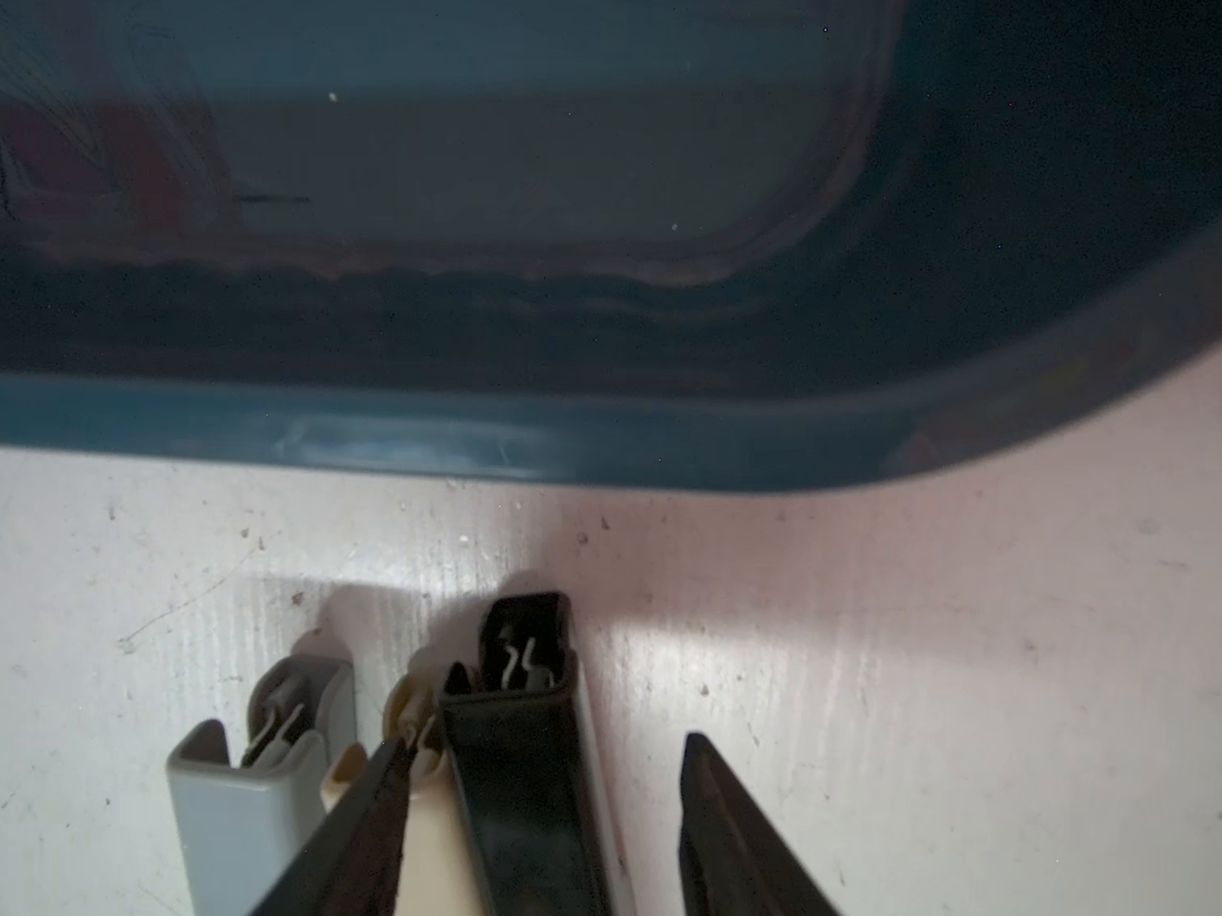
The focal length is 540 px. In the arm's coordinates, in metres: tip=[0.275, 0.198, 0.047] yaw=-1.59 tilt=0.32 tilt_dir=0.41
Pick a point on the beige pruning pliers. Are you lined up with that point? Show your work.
Beige pruning pliers: pixel (426, 853)
Going straight down, the gripper lands at: (560, 743)
Offset right in the image ≈ -0.026 m
Offset up in the image ≈ -0.027 m
Image right, in the arm's axes = (cos(yaw), sin(yaw)) = (cos(-1.59), sin(-1.59)) = (-0.019, -1.000)
Image up, in the arm's axes = (-sin(yaw), cos(yaw)) = (1.000, -0.019)
Move = offset right × image right + offset up × image up = -0.026 × (-0.019, -1.000) + (-0.027) × (1.000, -0.019) = (-0.027, 0.027) m
Goal = tip + move = (0.275, 0.198) + (-0.027, 0.027) = (0.248, 0.225) m
Length of the move = √((-0.027)² + 0.027²) = 0.038 m
Lined up (within 0.02 m)? 0.038 ≥ 0.02, so no
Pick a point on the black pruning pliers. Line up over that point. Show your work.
Black pruning pliers: pixel (529, 819)
Going straight down, the gripper lands at: (560, 743)
Offset right in the image ≈ -0.006 m
Offset up in the image ≈ -0.016 m
Image right, in the arm's axes = (cos(yaw), sin(yaw)) = (cos(-1.59), sin(-1.59)) = (-0.019, -1.000)
Image up, in the arm's axes = (-sin(yaw), cos(yaw)) = (1.000, -0.019)
Move = offset right × image right + offset up × image up = -0.006 × (-0.019, -1.000) + (-0.016) × (1.000, -0.019) = (-0.016, 0.006) m
Goal = tip + move = (0.275, 0.198) + (-0.016, 0.006) = (0.259, 0.204) m
Length of the move = √((-0.016)² + 0.006²) = 0.017 m
Lined up to begin with (within 0.02 m)? 0.017 < 0.02, so yes
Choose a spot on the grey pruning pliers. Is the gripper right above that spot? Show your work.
Grey pruning pliers: pixel (237, 819)
Going straight down, the gripper lands at: (560, 743)
Offset right in the image ≈ -0.067 m
Offset up in the image ≈ -0.022 m
Image right, in the arm's axes = (cos(yaw), sin(yaw)) = (cos(-1.59), sin(-1.59)) = (-0.019, -1.000)
Image up, in the arm's axes = (-sin(yaw), cos(yaw)) = (1.000, -0.019)
Move = offset right × image right + offset up × image up = -0.067 × (-0.019, -1.000) + (-0.022) × (1.000, -0.019) = (-0.021, 0.067) m
Goal = tip + move = (0.275, 0.198) + (-0.021, 0.067) = (0.254, 0.265) m
Length of the move = √((-0.021)² + 0.067²) = 0.070 m
Lined up (within 0.02 m)? 0.070 ≥ 0.02, so no
